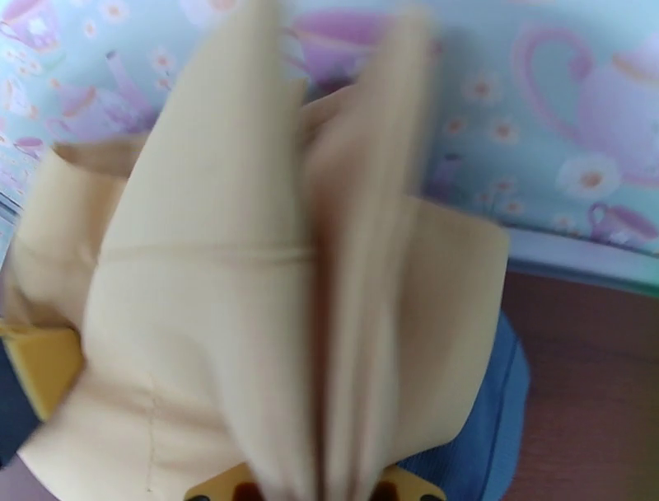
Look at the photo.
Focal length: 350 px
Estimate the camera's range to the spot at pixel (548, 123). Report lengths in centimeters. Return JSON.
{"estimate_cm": 11.1}
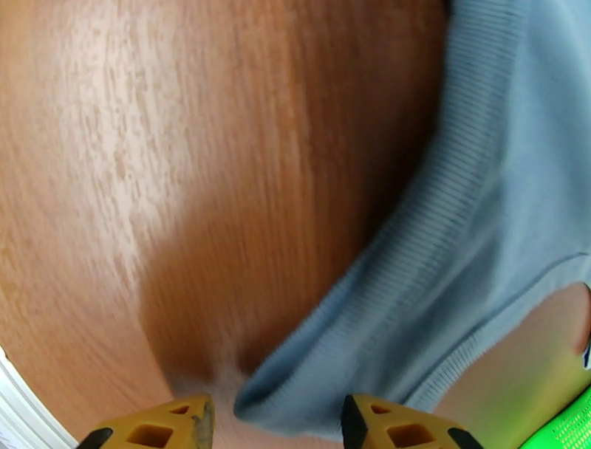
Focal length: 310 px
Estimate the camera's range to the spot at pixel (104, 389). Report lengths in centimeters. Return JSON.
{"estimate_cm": 9.4}
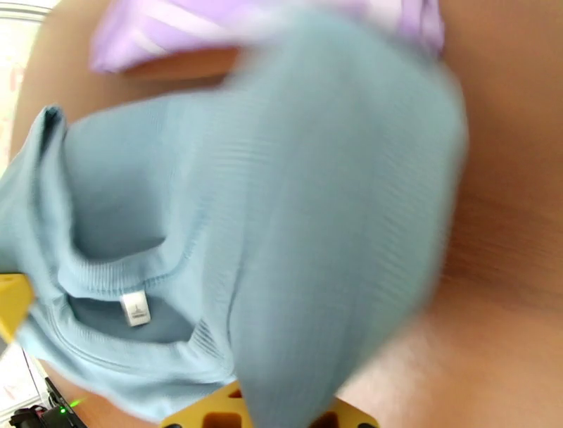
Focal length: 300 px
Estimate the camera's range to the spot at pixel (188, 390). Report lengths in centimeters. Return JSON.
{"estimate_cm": 12.0}
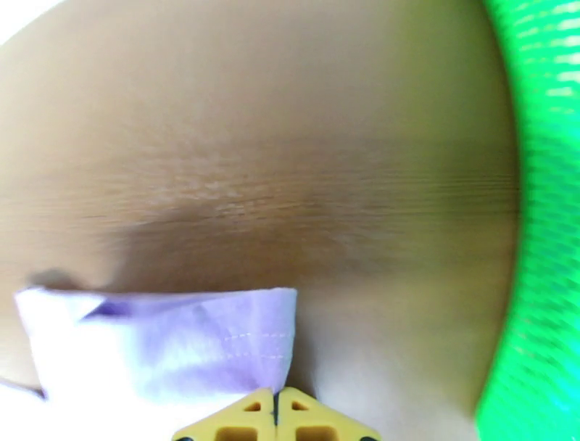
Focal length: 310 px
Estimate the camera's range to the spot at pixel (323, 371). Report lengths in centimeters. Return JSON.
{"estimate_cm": 13.3}
